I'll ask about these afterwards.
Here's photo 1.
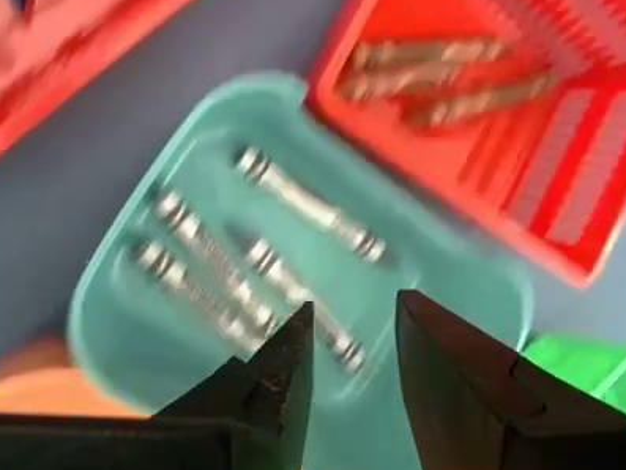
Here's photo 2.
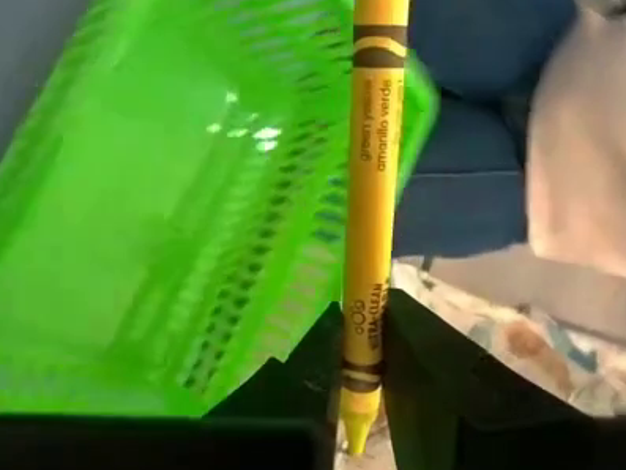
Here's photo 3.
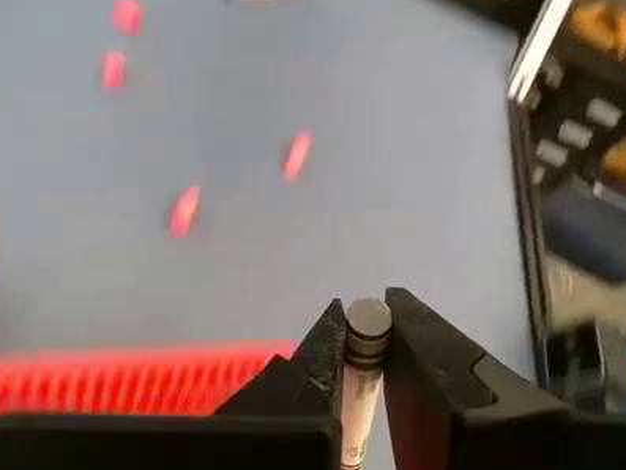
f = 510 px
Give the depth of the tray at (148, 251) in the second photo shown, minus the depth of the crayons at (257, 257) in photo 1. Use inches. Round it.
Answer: -1in
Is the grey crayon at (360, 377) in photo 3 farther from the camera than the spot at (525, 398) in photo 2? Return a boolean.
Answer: true
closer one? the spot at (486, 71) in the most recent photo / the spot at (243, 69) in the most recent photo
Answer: the spot at (243, 69) in the most recent photo
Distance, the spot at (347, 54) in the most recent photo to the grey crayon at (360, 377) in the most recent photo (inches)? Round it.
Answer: 16in
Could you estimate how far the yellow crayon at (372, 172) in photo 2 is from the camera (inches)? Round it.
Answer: 3in
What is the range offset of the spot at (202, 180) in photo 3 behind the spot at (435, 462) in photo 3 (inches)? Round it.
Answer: 11in
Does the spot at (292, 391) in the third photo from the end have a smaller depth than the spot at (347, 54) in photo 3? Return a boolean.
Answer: true
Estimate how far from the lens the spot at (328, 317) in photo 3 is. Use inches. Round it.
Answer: 4in
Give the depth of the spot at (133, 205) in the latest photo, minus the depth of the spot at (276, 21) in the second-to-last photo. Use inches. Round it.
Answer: 6in
